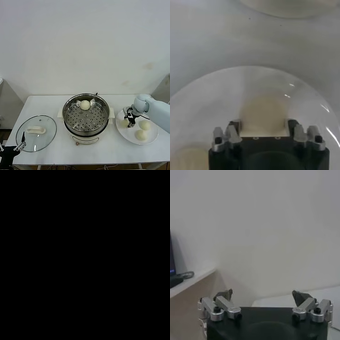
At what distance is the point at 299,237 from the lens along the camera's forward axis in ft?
2.28

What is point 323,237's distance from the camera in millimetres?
672

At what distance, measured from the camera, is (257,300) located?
2.507 ft

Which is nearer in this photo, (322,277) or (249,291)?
(322,277)

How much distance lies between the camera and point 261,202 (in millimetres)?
706

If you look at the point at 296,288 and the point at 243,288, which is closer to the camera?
the point at 296,288

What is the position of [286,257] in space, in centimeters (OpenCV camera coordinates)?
(15.0, 1.2, 72.0)

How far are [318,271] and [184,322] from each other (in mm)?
826

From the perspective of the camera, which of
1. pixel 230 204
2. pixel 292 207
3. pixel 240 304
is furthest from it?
pixel 240 304

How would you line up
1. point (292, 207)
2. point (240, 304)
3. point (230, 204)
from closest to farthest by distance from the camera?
point (292, 207) < point (230, 204) < point (240, 304)

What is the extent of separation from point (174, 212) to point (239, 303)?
23.63 inches

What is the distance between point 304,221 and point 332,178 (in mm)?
207

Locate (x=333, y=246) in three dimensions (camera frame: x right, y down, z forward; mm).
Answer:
(348, -38, 668)

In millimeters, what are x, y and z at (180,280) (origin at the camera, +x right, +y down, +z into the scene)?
(-292, 100, 595)

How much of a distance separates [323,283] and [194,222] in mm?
710

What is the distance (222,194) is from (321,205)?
1.507 ft

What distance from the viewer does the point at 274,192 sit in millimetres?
687

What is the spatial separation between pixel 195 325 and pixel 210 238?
540 mm

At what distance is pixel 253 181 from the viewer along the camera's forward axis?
27.52 inches

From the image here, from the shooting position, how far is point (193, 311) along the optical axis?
891mm

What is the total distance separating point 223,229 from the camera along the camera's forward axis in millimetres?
767

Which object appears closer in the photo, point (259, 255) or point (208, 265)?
point (259, 255)

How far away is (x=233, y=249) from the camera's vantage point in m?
0.77
